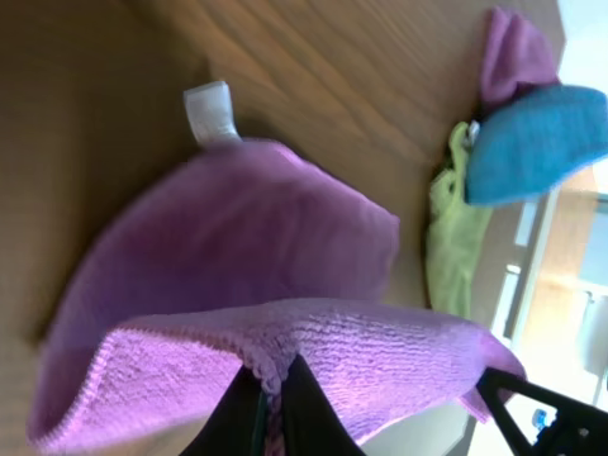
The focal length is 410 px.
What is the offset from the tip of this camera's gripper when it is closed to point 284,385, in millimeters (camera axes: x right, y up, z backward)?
(5, 4, 17)

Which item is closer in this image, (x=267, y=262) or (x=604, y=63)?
(x=267, y=262)

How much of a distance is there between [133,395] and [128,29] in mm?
141

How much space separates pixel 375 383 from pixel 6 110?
0.523ft

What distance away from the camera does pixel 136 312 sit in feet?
0.579

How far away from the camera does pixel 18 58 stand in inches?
5.00

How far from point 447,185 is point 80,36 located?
14.11 inches

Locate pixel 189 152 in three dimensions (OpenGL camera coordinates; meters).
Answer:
(-0.054, 0.035, -0.189)

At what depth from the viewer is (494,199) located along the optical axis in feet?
1.438

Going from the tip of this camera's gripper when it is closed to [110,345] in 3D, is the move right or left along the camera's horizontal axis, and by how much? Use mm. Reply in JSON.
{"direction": "left", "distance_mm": 55}

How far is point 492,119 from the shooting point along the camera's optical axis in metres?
0.463

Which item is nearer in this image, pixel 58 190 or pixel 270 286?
pixel 58 190

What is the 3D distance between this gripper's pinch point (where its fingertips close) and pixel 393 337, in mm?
78

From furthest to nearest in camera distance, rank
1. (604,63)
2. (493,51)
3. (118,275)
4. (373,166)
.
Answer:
(604,63), (493,51), (373,166), (118,275)

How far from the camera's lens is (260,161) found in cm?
22.0

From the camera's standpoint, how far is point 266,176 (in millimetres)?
227

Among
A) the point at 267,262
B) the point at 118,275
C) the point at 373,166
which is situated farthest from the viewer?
the point at 373,166

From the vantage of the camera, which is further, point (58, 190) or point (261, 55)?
point (261, 55)

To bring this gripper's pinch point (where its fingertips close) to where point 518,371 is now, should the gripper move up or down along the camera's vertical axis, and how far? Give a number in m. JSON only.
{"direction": "down", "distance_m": 0.067}

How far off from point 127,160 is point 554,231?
132.4 centimetres

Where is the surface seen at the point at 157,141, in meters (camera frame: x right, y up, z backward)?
(-0.064, 0.038, -0.174)

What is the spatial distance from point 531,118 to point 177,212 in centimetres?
39.8

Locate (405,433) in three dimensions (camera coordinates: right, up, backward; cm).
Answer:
(13.4, -27.4, -55.6)

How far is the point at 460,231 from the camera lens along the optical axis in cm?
46.3

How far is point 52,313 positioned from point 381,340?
12.7cm

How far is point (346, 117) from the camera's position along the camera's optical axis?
11.24 inches

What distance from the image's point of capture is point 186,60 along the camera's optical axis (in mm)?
178
